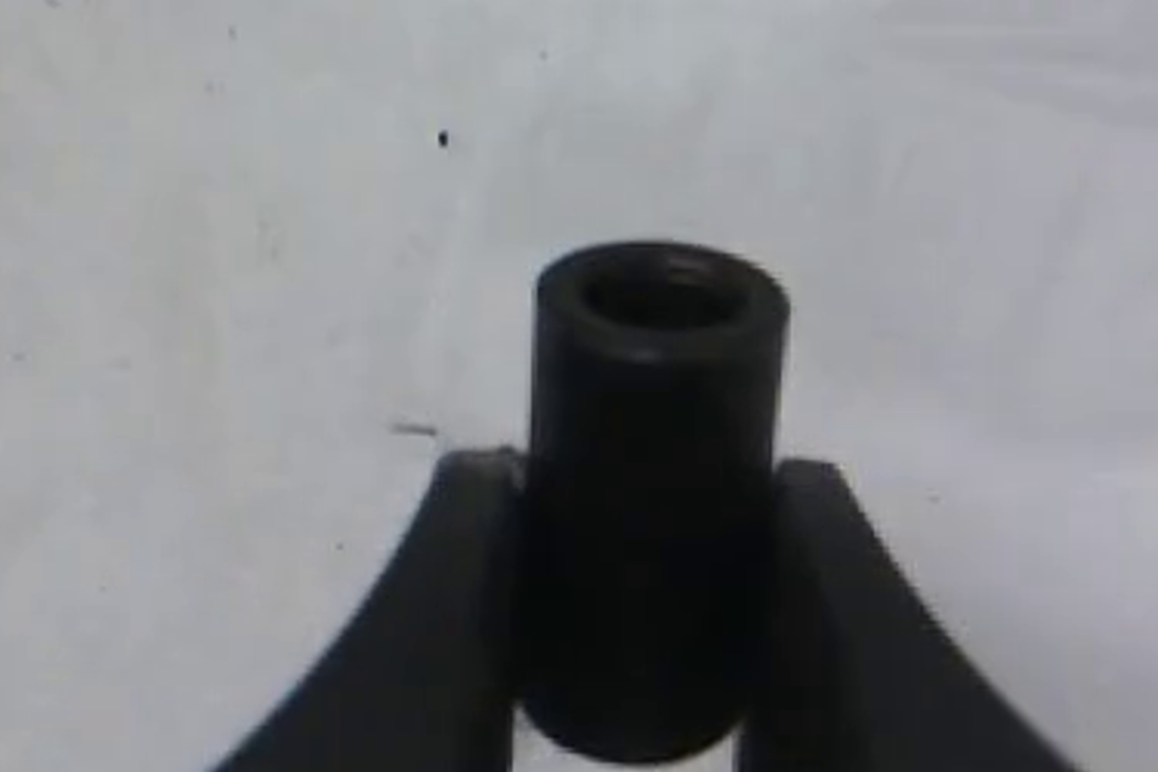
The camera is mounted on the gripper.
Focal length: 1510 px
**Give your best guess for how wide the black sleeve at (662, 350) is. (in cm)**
The black sleeve at (662, 350) measures 1.7 cm across.

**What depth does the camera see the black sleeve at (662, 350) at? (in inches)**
The black sleeve at (662, 350) sits 4.0 in from the camera.

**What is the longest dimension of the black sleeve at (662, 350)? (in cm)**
Taking its longest dimension, the black sleeve at (662, 350) measures about 3.9 cm.

